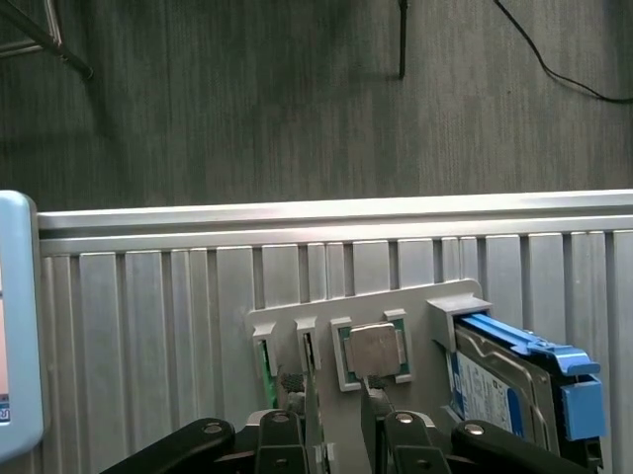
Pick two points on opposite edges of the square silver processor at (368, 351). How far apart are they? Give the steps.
Real size ≈ 4.6 cm
Endpoints: (346, 355), (401, 346)
Size in pixels = √((401 - 346)² + (355 - 346)²) = 56 px
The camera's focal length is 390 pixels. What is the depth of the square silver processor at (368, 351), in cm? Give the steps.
Distance = focal length · real size / size in pixels = 390 · 4.6 / 56 = 32.0 cm
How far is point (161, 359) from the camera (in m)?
0.339
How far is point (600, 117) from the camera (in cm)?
122.2
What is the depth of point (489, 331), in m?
0.264
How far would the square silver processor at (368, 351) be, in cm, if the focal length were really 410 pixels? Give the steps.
Distance = focal length · real size / size in pixels = 410 · 4.6 / 56 = 33.7 cm
